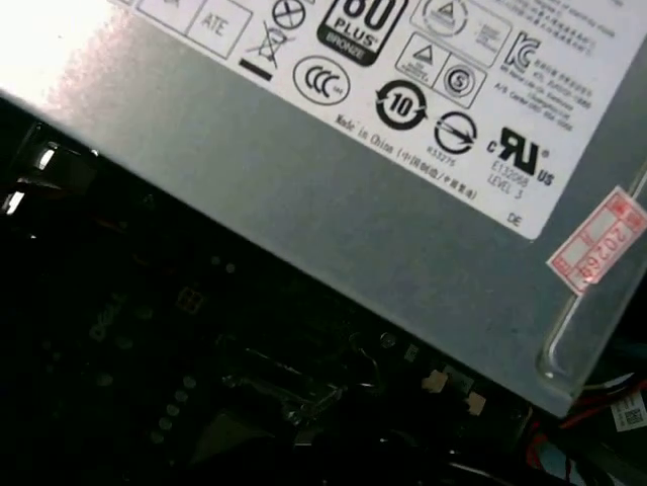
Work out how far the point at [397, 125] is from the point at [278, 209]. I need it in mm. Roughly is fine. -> 20
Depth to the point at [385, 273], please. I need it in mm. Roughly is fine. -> 54
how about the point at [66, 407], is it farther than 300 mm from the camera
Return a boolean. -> False
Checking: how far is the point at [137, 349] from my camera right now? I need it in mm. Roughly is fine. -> 192
